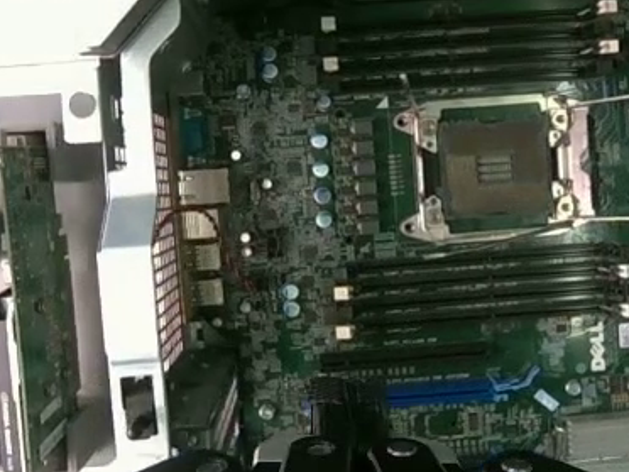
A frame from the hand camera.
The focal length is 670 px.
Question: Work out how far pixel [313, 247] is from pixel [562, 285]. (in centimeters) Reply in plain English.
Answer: The segment joining pixel [313, 247] and pixel [562, 285] has a length of 13.4 centimeters.

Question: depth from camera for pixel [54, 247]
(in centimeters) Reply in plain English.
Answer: Judging by eye, pixel [54, 247] is 33.7 centimeters from the camera.

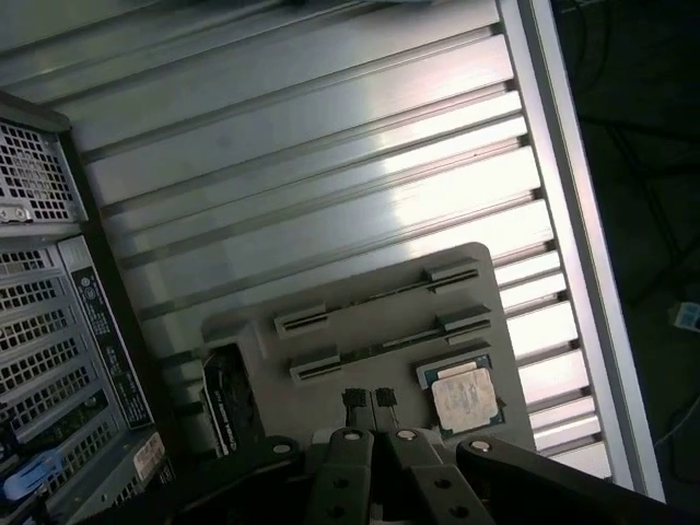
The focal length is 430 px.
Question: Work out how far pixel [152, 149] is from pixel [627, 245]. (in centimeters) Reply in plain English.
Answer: The segment joining pixel [152, 149] and pixel [627, 245] has a length of 119.5 centimeters.

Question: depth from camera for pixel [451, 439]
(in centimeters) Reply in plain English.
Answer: Judging by eye, pixel [451, 439] is 31.5 centimeters from the camera.

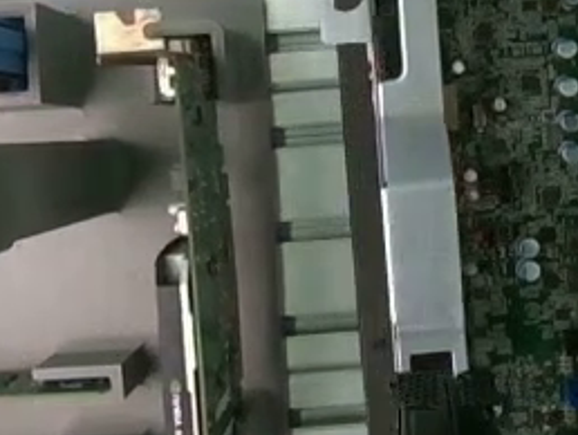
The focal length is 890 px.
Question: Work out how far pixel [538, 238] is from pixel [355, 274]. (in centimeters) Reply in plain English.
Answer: The segment joining pixel [538, 238] and pixel [355, 274] has a length of 7.6 centimeters.

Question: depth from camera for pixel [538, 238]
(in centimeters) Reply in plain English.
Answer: Judging by eye, pixel [538, 238] is 34.8 centimeters from the camera.

